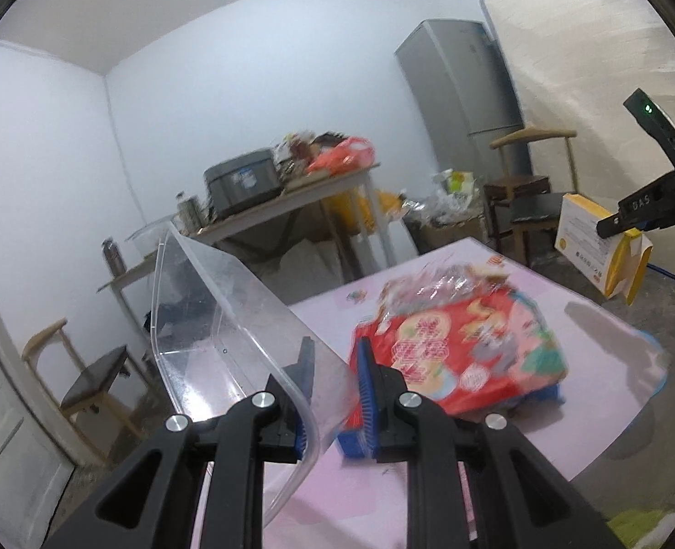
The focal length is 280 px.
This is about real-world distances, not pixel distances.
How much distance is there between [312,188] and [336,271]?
73.0 centimetres

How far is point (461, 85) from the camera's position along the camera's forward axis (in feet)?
4.620

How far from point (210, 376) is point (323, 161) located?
40.20 inches

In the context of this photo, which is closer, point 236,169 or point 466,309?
point 466,309

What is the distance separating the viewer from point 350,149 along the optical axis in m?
1.053

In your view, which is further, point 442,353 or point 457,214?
point 457,214

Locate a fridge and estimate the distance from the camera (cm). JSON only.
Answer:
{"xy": [460, 90], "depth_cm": 142.2}

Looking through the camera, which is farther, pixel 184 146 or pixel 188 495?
pixel 184 146

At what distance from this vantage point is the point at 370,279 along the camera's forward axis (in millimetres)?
638

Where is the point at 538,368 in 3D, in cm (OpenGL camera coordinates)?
(16.8, -7.7, -18.1)

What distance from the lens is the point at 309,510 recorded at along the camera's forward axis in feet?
0.605

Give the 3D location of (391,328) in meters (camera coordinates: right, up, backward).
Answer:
(0.058, -0.058, -0.297)

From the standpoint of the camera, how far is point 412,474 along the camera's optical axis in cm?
5.2

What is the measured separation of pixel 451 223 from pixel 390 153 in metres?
0.937

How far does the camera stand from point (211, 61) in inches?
66.65

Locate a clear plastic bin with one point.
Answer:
(221, 324)

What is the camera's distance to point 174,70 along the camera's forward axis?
1.663 m

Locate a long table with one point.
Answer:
[285,195]

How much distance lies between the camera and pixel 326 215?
5.316ft

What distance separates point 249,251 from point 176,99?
155.1 cm
